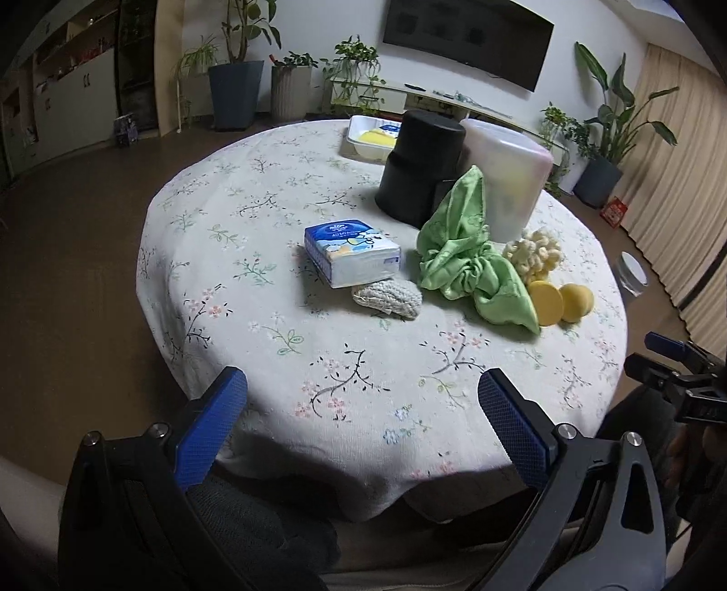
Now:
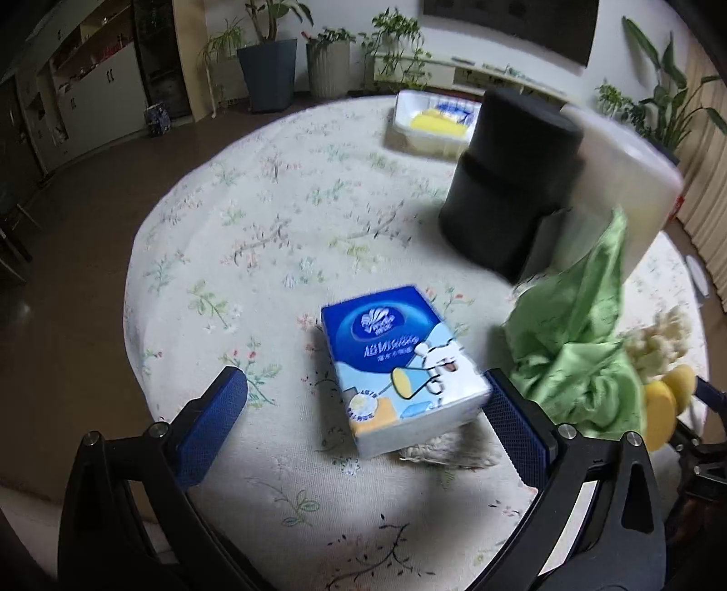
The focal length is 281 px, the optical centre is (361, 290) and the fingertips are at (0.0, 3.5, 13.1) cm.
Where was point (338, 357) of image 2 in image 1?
[317, 238]
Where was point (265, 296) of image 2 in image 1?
[263, 232]
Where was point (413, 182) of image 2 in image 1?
[359, 176]
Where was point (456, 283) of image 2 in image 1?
[385, 228]
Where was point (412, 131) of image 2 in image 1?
[360, 143]
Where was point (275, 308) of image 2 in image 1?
[270, 237]
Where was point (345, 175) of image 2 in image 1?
[312, 171]
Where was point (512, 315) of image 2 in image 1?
[418, 236]
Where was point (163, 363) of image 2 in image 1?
[191, 268]
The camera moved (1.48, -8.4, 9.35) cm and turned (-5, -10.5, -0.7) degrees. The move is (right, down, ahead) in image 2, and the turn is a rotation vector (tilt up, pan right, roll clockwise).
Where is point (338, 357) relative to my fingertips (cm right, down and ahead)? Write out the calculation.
Match in image 1: (317, 238)
Lens distortion: small
With the camera's turn undone = (317, 238) rotated by (5, 10.5, 0.7) degrees = (369, 213)
Parallax in y = 213 - 357 = -144 px
Pixels from centre = 213 - 290 = -77 px
Depth = (focal length * move down - pixels from centre * move ahead) / parallax = (281 * (-8.4) - (-77) * 9.35) / (-144) = (-2360.4 - (-719.95)) / (-144) = -1640.45 / (-144) = 11.4 cm
Right of the camera = (x - centre x) * depth / focal length = (338 - 361) * 11.4 / 281 = -0.9 cm
Down from the camera = (y - centre y) * depth / focal length = (357 - 290) * 11.4 / 281 = 2.7 cm
Offset = (right, down, depth) - fingertips = (-0.9, 2.7, 11.4) - (0.0, 3.5, 13.1) = (-0.9, -0.8, -1.7) cm
Between the fingers? maybe
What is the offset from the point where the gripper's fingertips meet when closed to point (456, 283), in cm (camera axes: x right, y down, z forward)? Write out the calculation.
Match in image 1: (385, 228)
Lens distortion: small
With the camera's turn undone = (385, 228) rotated by (5, 10.5, 0.7) degrees = (441, 200)
Parallax in y = 200 - 283 = -83 px
Pixels from centre = 200 - 290 = -90 px
Depth = (focal length * move down - pixels from centre * move ahead) / parallax = (281 * (-8.4) - (-90) * 9.35) / (-83) = (-2360.4 - (-841.5)) / (-83) = -1518.9 / (-83) = 18.3 cm
Right of the camera ≈ 6.4 cm
Down from the camera ≈ -0.5 cm
Offset = (right, down, depth) - fingertips = (6.4, -0.5, 18.3) - (0.0, 3.5, 13.1) = (6.4, -4.0, 5.2) cm
Between the fingers? no
